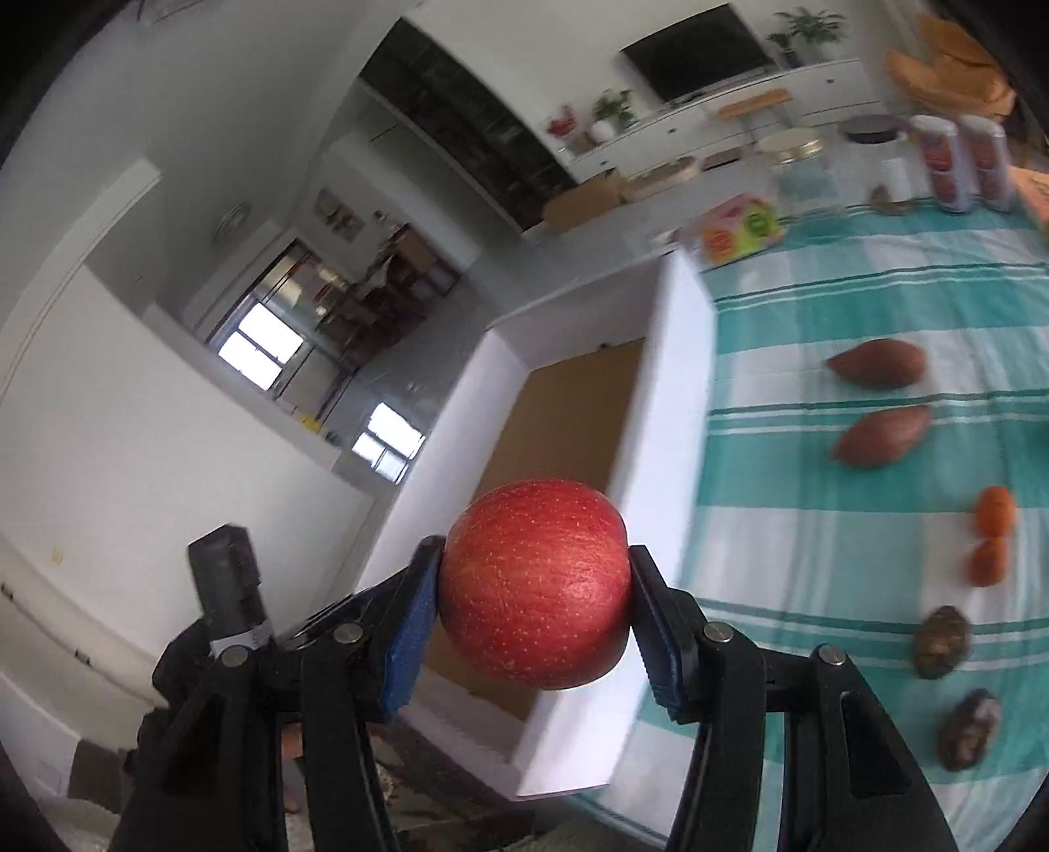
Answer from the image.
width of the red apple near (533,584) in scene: 2.0 in
